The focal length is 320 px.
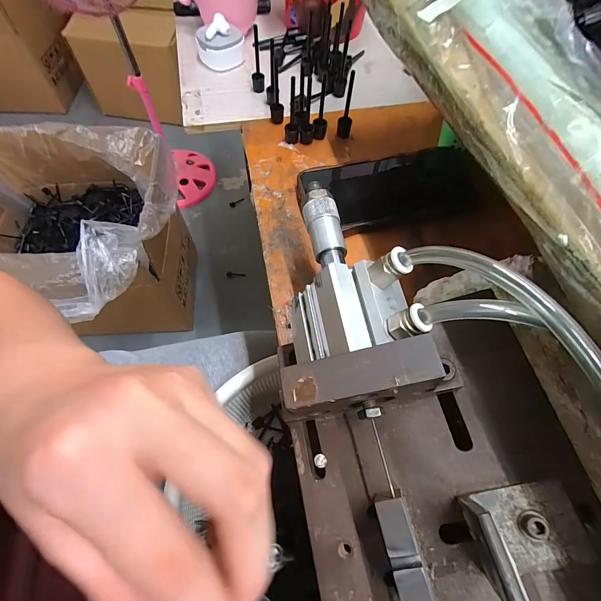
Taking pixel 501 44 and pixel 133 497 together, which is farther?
pixel 501 44

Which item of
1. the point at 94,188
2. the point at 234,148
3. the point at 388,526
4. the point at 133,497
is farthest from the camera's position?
the point at 234,148

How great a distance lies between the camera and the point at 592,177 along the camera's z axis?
0.136m

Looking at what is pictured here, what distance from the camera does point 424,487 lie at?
6.98 inches

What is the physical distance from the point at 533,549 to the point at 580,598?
2.5 cm

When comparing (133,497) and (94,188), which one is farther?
(94,188)

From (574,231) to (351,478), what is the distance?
164 mm

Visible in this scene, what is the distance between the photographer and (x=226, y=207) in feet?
4.017

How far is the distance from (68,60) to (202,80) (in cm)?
133.4

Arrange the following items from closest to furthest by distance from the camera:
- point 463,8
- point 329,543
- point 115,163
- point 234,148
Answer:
point 329,543
point 463,8
point 115,163
point 234,148

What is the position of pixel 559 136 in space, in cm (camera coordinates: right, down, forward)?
(11.4, -7.2, 14.8)

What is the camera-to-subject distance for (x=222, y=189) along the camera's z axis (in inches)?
49.62

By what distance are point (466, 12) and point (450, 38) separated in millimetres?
19

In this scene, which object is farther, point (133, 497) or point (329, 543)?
point (329, 543)

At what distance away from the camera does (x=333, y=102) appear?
0.402 meters

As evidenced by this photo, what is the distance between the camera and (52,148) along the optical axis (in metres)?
0.745

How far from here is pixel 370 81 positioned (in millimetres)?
423

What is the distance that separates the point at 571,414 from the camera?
18.6 centimetres

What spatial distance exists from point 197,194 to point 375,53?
95.1 centimetres

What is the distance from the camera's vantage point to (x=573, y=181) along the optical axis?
0.140 metres

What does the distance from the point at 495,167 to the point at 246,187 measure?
1185 mm

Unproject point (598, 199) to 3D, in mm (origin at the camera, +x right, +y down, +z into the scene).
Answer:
(118, -40, 133)

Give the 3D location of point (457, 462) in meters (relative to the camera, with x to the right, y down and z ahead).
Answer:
(0.086, 0.090, 0.178)
